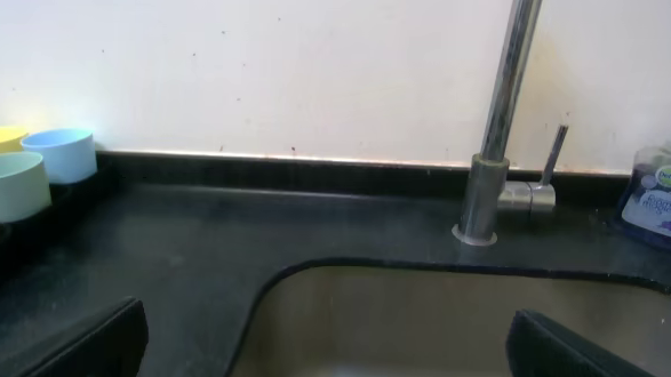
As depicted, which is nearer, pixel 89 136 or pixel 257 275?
pixel 257 275

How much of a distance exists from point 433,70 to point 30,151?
47.6cm

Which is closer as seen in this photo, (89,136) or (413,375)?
(413,375)

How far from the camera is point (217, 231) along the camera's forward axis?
1.367 ft

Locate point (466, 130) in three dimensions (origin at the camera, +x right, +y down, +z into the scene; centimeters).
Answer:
(16.5, -7.2, 47.2)

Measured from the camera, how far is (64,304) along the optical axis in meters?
0.312

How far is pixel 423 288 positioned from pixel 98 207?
0.399 meters

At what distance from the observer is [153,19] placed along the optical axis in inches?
17.43

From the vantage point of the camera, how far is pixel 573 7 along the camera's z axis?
1.332ft

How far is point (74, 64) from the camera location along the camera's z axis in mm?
472

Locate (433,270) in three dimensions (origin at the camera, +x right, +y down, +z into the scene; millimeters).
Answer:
(95, 79, 360)

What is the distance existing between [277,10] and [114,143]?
0.290 metres

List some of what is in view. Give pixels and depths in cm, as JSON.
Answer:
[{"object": "blue soap bottle", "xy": [662, 192], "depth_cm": 39.2}, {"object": "steel sink", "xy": [425, 318], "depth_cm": 31.5}, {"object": "tap", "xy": [504, 112], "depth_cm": 35.6}]

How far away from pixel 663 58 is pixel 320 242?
432mm

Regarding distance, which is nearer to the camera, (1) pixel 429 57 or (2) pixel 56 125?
(1) pixel 429 57

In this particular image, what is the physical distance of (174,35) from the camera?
0.450m

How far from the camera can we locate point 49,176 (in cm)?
42.8

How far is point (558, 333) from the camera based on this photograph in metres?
0.080
